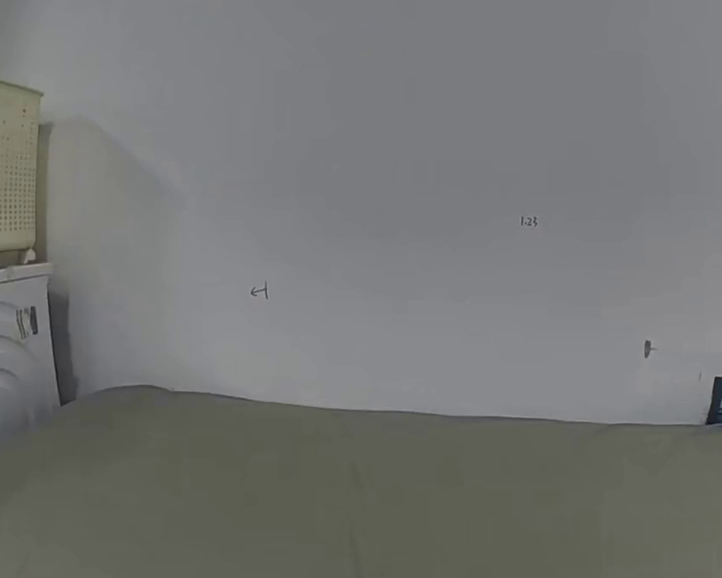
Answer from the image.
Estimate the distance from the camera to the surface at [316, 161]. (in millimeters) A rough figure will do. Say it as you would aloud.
one thousand one hundred sixty-seven millimetres
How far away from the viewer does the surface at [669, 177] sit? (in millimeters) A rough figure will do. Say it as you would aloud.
one thousand thirty-eight millimetres
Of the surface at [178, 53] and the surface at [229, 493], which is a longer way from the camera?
the surface at [178, 53]
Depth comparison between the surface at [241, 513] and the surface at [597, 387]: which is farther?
the surface at [597, 387]
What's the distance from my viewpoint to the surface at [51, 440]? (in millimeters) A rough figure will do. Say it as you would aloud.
eight hundred thirty-eight millimetres
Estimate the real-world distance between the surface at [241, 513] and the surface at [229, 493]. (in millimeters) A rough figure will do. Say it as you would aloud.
sixty-four millimetres
